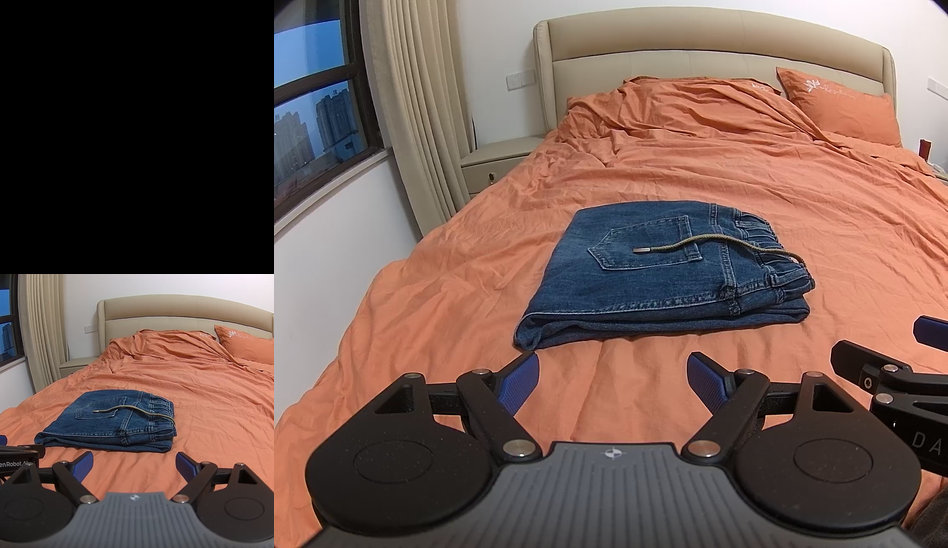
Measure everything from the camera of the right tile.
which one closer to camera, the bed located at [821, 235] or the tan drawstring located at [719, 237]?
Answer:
The nearer one is the tan drawstring.
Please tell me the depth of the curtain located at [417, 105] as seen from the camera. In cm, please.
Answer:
The camera is 94.2 centimeters from the curtain located at [417, 105].
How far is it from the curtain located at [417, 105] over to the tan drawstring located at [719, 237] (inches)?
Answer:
About 50.4 inches, straight-line.
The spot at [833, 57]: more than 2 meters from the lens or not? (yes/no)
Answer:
no
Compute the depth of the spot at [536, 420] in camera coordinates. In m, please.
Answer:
0.238 meters or so.
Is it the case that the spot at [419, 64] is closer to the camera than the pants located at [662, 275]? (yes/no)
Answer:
no
